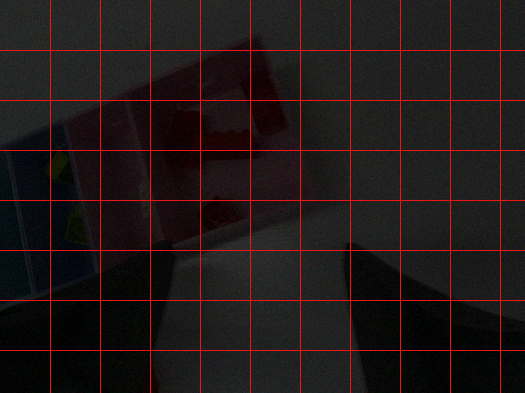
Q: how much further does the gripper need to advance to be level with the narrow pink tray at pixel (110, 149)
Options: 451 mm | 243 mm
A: 243 mm
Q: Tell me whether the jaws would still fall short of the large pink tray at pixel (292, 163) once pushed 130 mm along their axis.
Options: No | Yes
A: Yes
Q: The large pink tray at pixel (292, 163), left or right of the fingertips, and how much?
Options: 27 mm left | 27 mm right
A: 27 mm right
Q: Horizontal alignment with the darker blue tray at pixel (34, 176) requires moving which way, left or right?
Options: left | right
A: left
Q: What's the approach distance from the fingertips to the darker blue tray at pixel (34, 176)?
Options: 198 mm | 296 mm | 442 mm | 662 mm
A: 198 mm
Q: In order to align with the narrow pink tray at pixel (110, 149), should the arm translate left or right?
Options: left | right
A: left
